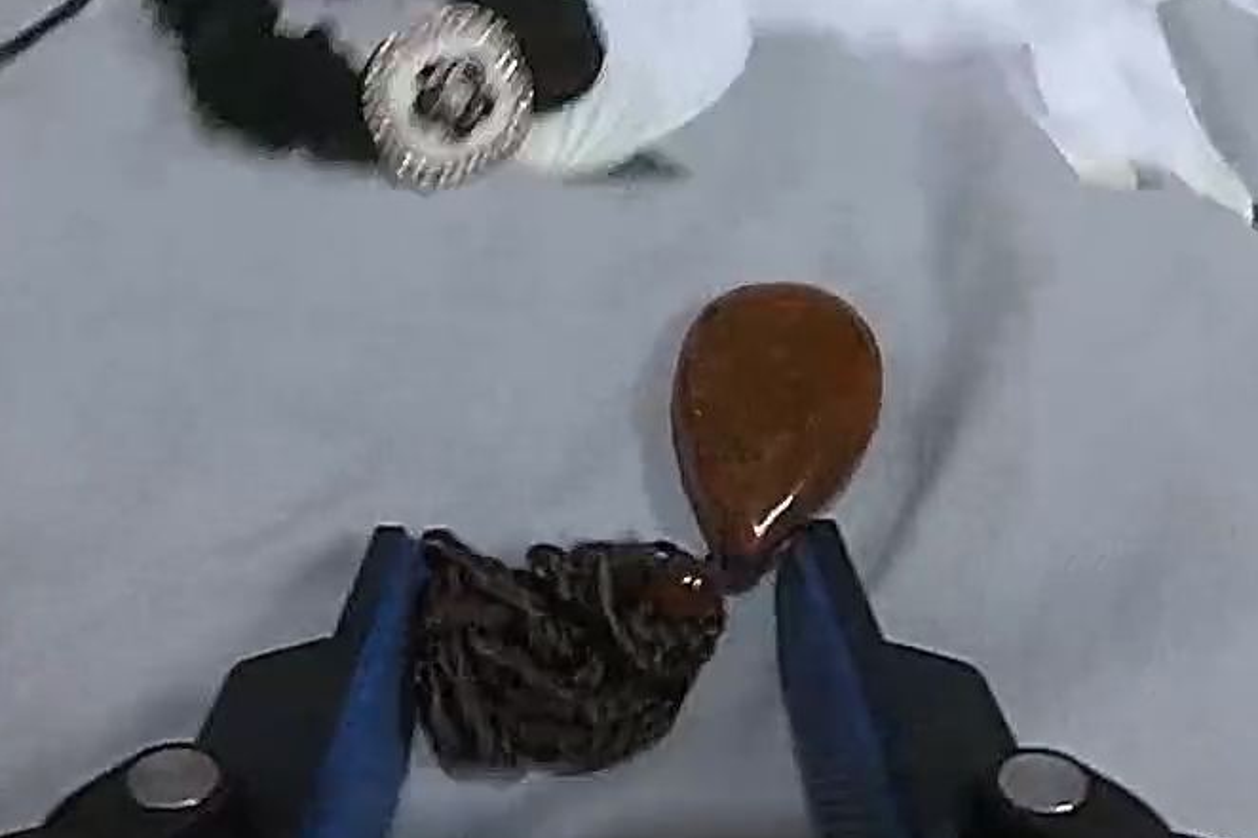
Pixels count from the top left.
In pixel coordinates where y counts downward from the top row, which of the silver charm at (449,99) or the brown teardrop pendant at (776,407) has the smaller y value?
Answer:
the silver charm
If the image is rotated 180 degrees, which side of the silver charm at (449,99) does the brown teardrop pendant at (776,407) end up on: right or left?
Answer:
left
